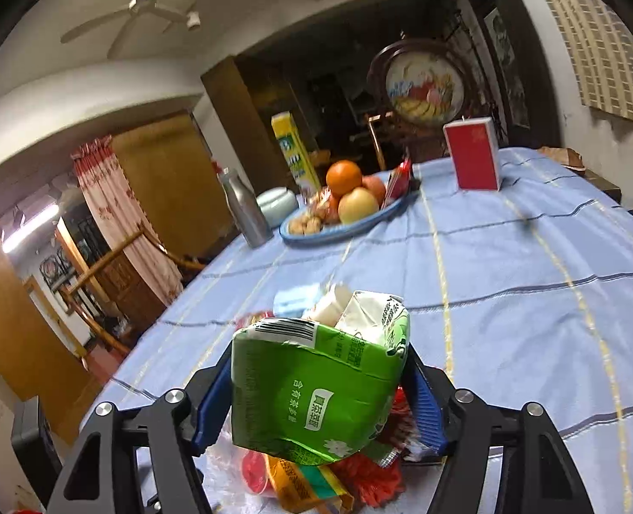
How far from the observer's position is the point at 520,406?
5.02 inches

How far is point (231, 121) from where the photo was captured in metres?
2.276

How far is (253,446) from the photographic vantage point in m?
0.090

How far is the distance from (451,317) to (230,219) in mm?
2648

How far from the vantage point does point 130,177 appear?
5.362 ft

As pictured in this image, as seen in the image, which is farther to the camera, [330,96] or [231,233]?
[330,96]

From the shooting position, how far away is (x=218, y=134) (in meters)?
2.379

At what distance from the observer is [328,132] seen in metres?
3.988

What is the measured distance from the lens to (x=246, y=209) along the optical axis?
626mm

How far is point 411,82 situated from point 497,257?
1.531 ft

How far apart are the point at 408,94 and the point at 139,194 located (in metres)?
2.000

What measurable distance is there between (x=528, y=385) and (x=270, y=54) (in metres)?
3.585

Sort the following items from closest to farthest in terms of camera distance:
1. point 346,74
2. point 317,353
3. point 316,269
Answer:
point 317,353 → point 316,269 → point 346,74

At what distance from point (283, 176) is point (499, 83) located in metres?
2.135

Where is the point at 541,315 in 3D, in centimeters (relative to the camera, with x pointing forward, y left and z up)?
(18.0, -21.8, -5.1)

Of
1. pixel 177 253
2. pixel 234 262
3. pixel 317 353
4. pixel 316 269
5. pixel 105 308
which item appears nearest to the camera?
pixel 317 353

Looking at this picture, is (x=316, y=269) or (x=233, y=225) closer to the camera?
(x=316, y=269)

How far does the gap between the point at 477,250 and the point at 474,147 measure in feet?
0.820

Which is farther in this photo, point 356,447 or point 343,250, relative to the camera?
point 343,250

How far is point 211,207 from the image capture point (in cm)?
242.6

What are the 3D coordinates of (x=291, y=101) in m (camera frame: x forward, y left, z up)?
(2.954, 0.321, 2.002)

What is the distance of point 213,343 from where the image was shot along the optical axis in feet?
1.180

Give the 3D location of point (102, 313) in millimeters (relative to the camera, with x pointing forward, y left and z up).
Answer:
(2640, 2913, -687)
